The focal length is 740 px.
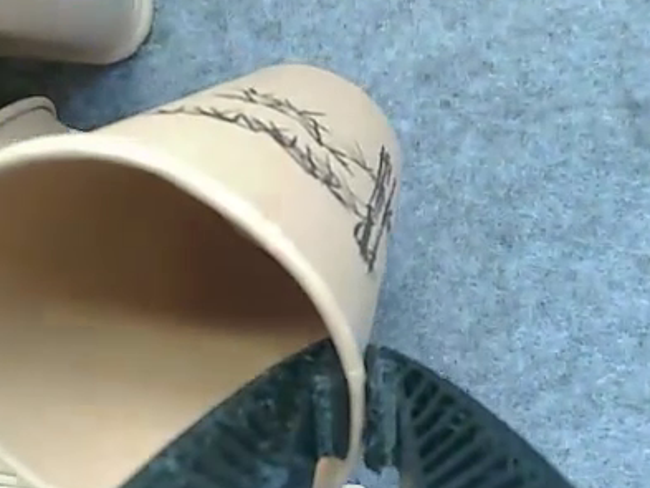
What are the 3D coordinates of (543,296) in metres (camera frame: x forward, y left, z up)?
(0.252, -0.075, -0.018)

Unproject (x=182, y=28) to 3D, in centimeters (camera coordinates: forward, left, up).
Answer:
(25.1, 4.7, 7.1)

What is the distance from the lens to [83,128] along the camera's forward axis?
0.261m

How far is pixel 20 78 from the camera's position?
26.0 centimetres

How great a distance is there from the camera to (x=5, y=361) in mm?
145

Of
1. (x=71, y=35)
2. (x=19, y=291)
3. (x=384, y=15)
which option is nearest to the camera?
(x=19, y=291)

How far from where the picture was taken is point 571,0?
235 mm

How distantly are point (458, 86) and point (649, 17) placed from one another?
66 millimetres

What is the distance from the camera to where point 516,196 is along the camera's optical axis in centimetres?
24.7

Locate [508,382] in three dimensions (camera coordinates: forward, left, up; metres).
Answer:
(0.259, -0.065, -0.049)

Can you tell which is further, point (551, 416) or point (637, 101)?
point (551, 416)

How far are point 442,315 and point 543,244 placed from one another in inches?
1.68

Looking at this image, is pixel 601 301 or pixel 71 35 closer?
pixel 71 35

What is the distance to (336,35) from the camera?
245mm

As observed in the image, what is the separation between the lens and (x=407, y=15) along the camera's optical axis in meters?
0.241

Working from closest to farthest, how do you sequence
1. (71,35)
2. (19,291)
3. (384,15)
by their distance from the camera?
(19,291)
(71,35)
(384,15)

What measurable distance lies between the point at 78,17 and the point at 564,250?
0.545 feet

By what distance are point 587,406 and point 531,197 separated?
7.7cm

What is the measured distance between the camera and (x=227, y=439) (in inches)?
4.01

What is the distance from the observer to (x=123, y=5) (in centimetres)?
23.3

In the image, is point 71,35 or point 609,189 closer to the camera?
point 71,35

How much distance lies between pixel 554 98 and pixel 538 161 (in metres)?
0.022
